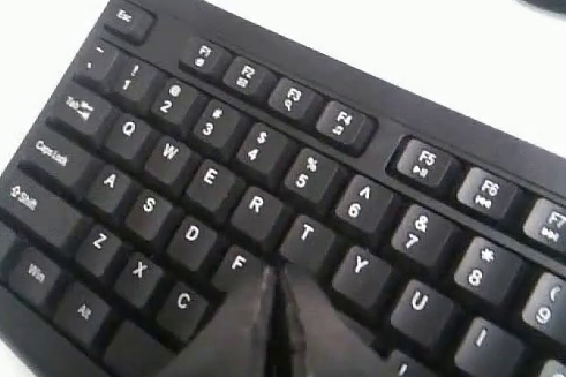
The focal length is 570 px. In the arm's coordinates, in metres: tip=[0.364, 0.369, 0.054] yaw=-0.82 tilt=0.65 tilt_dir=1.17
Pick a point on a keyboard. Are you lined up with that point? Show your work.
Keyboard: at (202, 150)
Going straight down, the gripper lands at: (320, 329)
Offset right in the image ≈ -0.042 m
Offset up in the image ≈ 0.059 m
Image right, in the arm's axes = (cos(yaw), sin(yaw)) = (cos(-0.82), sin(-0.82)) = (0.682, -0.731)
Image up, in the arm's axes = (-sin(yaw), cos(yaw)) = (0.731, 0.682)
Move = offset right * image right + offset up * image up = -0.042 * (0.682, -0.731) + 0.059 * (0.731, 0.682) = (0.014, 0.071) m
Target = tip + move = (0.364, 0.369) + (0.014, 0.071) = (0.378, 0.440) m
Distance to move = sqrt(0.014^2 + 0.071^2) = 0.072 m
Lined up (within 0.02 m)? 0.072 >= 0.02, so no
